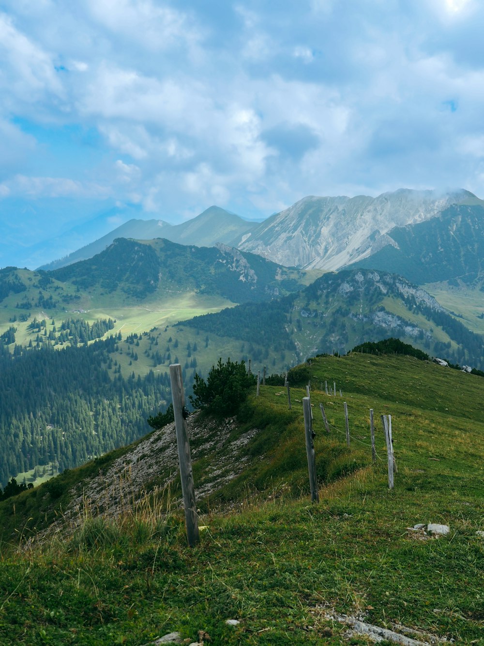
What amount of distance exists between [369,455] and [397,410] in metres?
22.5

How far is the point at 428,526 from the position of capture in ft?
37.4

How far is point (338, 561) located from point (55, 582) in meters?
6.08

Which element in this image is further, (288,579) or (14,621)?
(288,579)

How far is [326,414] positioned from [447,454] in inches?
429

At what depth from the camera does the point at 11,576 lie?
7203mm

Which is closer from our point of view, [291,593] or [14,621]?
[14,621]

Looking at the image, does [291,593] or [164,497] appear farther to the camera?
[164,497]

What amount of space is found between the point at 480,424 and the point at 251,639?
162ft

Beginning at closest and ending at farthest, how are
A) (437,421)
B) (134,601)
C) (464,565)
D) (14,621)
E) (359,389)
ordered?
(14,621)
(134,601)
(464,565)
(437,421)
(359,389)

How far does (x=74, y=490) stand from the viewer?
138ft

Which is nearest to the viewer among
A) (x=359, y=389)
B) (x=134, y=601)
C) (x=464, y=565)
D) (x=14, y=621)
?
(x=14, y=621)

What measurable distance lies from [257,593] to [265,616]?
704 mm

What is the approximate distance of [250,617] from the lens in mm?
6613

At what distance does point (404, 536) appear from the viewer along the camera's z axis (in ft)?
35.0

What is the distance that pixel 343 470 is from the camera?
68.3ft

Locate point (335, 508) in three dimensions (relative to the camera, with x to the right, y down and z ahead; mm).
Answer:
(3173, 6314, 13047)

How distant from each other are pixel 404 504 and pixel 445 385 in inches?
2230

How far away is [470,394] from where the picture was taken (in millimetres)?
60750

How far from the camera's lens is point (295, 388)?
48.7 meters

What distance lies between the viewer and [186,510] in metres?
9.78

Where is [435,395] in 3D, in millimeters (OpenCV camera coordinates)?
(28355, 10549, 56031)

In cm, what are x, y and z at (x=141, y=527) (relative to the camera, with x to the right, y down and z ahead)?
(-260, 528, 992)
